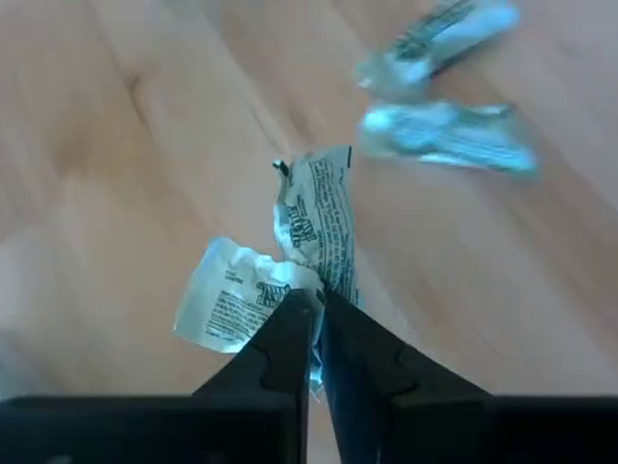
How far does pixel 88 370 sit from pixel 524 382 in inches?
5.91

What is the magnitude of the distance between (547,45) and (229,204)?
0.126 m

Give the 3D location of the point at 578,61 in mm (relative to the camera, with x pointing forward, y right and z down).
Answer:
(149, 92, -58)

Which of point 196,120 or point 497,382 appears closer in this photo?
point 497,382

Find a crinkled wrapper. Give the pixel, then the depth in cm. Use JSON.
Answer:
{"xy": [305, 251], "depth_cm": 11.8}

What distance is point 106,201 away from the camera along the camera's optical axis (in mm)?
164

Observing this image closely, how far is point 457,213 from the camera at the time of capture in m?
0.144

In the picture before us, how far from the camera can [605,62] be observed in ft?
0.486

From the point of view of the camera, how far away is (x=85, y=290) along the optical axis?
15.7 centimetres

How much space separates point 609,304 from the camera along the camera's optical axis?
0.132 metres

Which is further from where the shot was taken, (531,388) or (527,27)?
(527,27)

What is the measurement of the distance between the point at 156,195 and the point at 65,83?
0.074 metres

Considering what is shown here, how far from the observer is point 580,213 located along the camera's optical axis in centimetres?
13.9

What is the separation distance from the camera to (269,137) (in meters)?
0.160

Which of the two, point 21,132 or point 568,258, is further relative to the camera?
point 21,132

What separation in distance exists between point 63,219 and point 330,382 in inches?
5.32

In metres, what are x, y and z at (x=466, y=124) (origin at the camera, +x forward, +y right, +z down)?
(0.137, 0.050, -0.034)

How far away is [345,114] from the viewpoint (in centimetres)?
15.7
